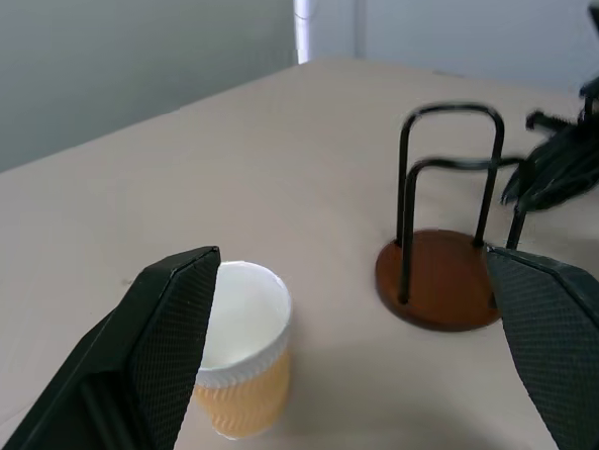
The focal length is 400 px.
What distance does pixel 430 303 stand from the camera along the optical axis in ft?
0.985

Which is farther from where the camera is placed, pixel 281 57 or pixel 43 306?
pixel 281 57

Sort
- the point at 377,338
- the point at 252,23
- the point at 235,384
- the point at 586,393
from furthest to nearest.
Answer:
the point at 252,23, the point at 377,338, the point at 235,384, the point at 586,393

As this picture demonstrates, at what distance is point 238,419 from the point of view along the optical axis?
22.1 cm

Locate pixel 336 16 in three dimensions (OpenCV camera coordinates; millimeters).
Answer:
(91, -506, 961)

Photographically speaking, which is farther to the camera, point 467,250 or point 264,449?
point 467,250

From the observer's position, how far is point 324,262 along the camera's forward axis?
359mm

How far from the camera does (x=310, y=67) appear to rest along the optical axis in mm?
899

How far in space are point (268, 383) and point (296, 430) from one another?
0.050 meters

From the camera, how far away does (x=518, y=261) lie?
0.087 meters

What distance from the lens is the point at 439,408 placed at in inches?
9.56

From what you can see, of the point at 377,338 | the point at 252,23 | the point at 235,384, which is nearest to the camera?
the point at 235,384

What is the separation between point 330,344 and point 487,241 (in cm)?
17.6

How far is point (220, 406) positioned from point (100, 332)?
0.538ft

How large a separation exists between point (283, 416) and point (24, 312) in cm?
25.3

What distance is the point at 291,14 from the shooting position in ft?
2.995

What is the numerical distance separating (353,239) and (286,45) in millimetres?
701

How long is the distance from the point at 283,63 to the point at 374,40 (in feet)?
0.767

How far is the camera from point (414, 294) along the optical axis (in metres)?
0.310

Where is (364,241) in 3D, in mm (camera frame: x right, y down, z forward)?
(61, 15, 376)

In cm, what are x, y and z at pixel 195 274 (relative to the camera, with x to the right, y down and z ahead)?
(-2.2, 1.1, 8.6)

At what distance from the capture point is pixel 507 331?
0.092 meters

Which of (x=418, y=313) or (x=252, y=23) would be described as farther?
(x=252, y=23)
